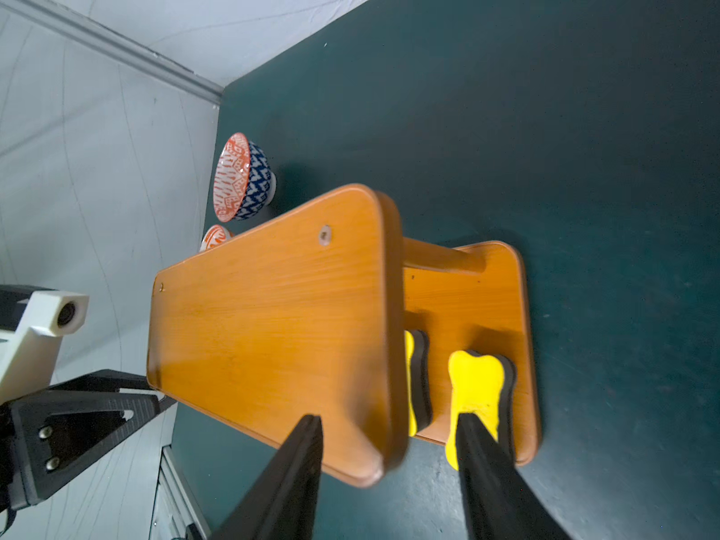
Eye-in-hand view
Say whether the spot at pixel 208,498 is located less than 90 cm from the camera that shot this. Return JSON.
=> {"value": true}
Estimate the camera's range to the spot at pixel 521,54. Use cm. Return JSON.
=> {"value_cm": 21.8}
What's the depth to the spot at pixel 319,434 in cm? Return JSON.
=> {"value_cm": 9.5}
